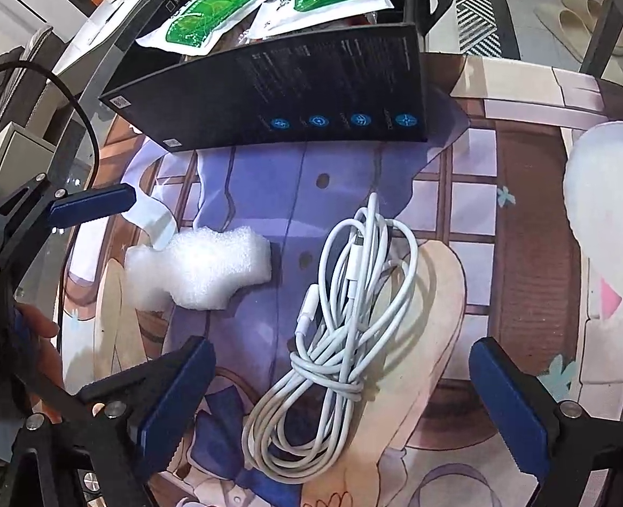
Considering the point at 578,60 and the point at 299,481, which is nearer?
the point at 299,481

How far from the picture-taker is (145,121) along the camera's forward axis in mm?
171

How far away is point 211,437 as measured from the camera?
0.501ft

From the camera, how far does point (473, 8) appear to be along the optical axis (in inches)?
25.34

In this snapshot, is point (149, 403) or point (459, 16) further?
point (459, 16)

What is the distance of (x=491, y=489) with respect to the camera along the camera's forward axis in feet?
0.33

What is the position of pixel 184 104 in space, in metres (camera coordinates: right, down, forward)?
(-0.068, -0.078, 0.151)

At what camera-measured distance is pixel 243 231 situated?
0.485 feet

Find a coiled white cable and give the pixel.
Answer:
(348, 342)

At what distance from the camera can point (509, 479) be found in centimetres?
9.9

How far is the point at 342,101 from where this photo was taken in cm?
13.4

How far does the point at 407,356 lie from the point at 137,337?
0.16 m

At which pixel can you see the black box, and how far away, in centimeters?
(305, 95), 13.4 centimeters

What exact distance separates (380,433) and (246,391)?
2.68 inches

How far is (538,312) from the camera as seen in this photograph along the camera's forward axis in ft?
0.37

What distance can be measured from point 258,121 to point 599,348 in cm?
20.1

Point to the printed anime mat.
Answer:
(514, 213)

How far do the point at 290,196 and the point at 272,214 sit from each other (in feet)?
0.04

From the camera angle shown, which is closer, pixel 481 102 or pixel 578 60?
pixel 481 102

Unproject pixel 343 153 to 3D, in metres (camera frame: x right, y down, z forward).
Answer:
(0.016, -0.052, 0.164)
